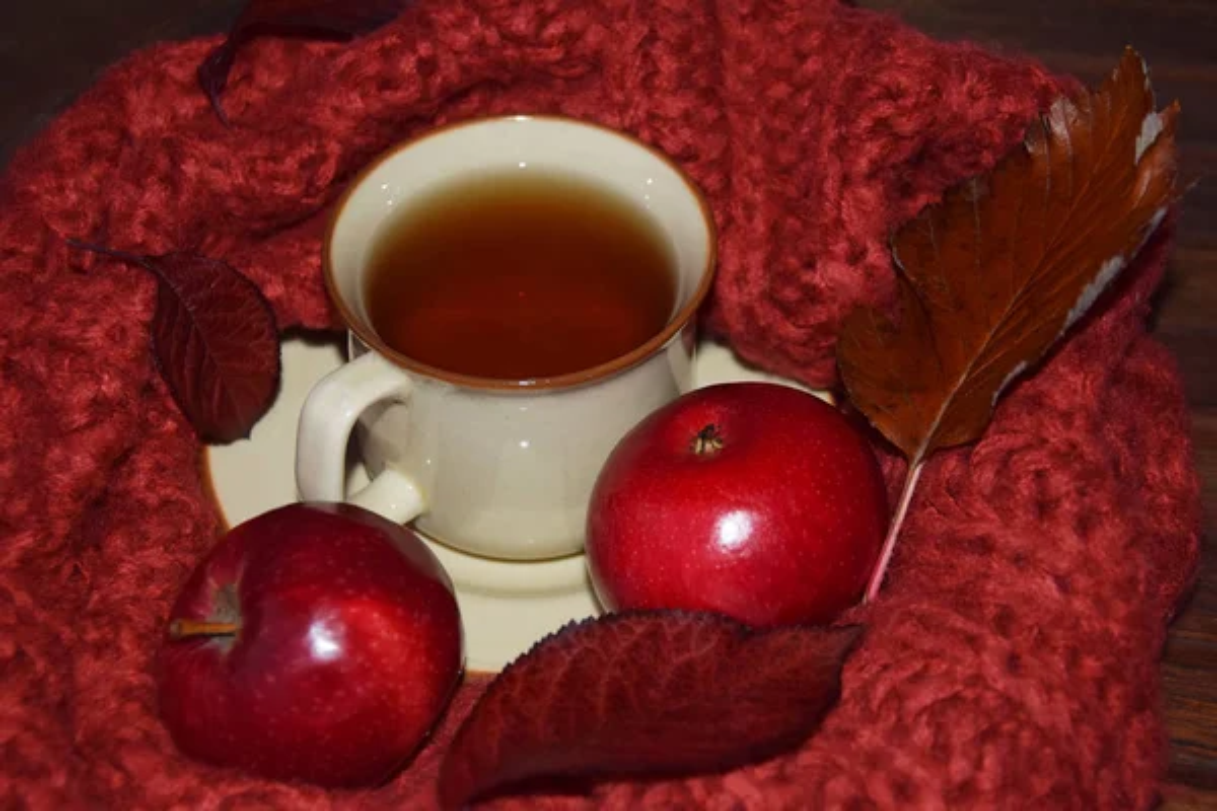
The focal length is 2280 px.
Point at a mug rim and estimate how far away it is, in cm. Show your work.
Pixel: (528, 382)
Edge pixels: (321, 268), (710, 276)
Span in the image = √((710 − 321)² + (276 − 268)²) = 389 px
True span ≈ 8.4 cm
Distance = focal length × true span / span in the image = 2280 × 8.4 / 389 = 49.2 cm
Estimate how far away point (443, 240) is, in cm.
55.1
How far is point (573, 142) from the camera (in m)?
0.547
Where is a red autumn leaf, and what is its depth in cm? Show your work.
Pixel: (1009, 270)
Edge pixels: (867, 595), (1151, 88)
Span in the image = √((1151 − 867)² + (595 − 88)²) = 581 px
True span ≈ 12.4 cm
Distance = focal length × true span / span in the image = 2280 × 12.4 / 581 = 48.7 cm
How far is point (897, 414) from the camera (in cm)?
50.2
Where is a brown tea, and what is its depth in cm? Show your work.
Pixel: (520, 278)
Edge pixels: (370, 282), (674, 274)
Span in the image = √((674 − 370)² + (282 − 274)²) = 304 px
True span ≈ 7.3 cm
Distance = focal length × true span / span in the image = 2280 × 7.3 / 304 = 54.8 cm
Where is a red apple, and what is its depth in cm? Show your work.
Pixel: (311, 647)
Edge pixels: (161, 712), (449, 586)
Span in the image = √((449 − 161)² + (712 − 586)²) = 314 px
True span ≈ 6.3 cm
Distance = focal length × true span / span in the image = 2280 × 6.3 / 314 = 45.7 cm
